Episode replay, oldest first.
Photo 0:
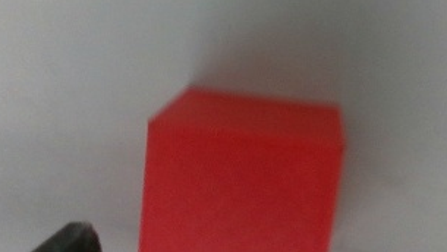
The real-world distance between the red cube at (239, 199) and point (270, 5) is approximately 2.8 in.
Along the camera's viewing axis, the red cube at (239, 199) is 6.4 in out.
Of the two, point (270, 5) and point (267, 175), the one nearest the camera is point (267, 175).
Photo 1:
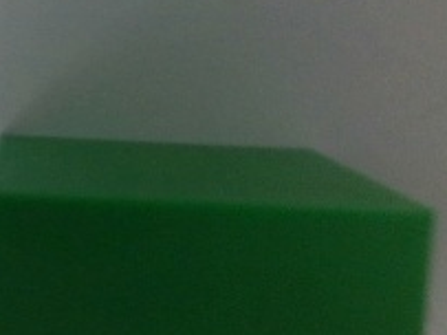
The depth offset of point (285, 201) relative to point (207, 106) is -1.7 in.
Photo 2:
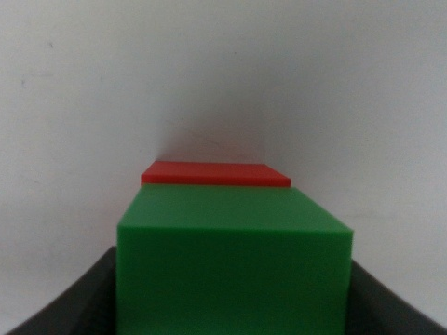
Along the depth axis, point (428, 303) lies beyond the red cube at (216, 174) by 1.4 in.
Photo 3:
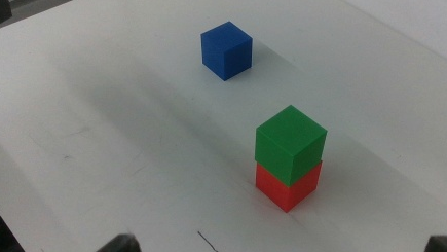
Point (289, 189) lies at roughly 18.9 in from the camera.
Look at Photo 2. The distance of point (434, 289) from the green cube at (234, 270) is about 5.5 in.
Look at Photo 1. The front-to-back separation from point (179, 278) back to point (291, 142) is 2.0 in.
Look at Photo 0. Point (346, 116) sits 8.4 in from the camera.
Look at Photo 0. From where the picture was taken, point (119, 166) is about 8.9 in away.
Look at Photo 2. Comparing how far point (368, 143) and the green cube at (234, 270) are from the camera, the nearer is the green cube at (234, 270).
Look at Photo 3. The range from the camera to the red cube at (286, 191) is 19.0 in.
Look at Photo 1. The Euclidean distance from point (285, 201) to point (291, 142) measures 1.8 in.
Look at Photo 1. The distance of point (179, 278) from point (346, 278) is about 0.8 in.
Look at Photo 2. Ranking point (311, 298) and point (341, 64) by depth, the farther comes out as point (341, 64).
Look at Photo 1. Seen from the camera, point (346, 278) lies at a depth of 4.7 in.
